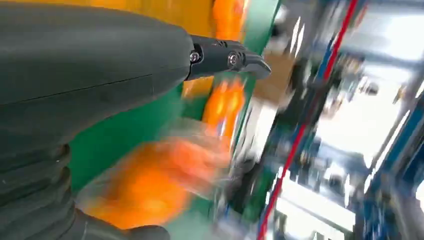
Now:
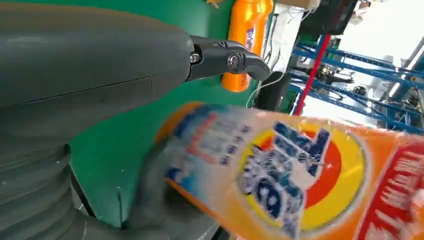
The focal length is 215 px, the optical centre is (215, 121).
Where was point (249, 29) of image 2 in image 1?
[219, 120]
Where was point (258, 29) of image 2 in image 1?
[228, 121]
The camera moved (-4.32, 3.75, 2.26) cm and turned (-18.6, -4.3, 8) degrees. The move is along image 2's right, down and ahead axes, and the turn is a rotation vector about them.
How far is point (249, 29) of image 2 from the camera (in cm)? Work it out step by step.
In image 1: (219, 120)
Lens distortion: small
Corrected for the turn = (219, 120) rotated by (18.6, 4.3, -8) degrees = (231, 46)
Parallax in x = 231 - 249 = -18 px
Pixels from centre = 231 - 215 = 16 px
Depth = (focal length * move right - pixels from centre * move ahead) / parallax = (215 * (-4.32) - 16 * 2.26) / (-18) = (-928.8 - 36.16) / (-18) = -964.96 / (-18) = 53.6 cm
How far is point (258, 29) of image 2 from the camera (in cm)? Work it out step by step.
In image 1: (228, 121)
Lens distortion: small
Corrected for the turn = (228, 121) rotated by (18.6, 4.3, -8) degrees = (240, 45)
Parallax in x = 240 - 258 = -18 px
Pixels from centre = 240 - 215 = 25 px
Depth = (focal length * move right - pixels from centre * move ahead) / parallax = (215 * (-4.32) - 25 * 2.26) / (-18) = (-928.8 - 56.5) / (-18) = -985.3 / (-18) = 54.7 cm
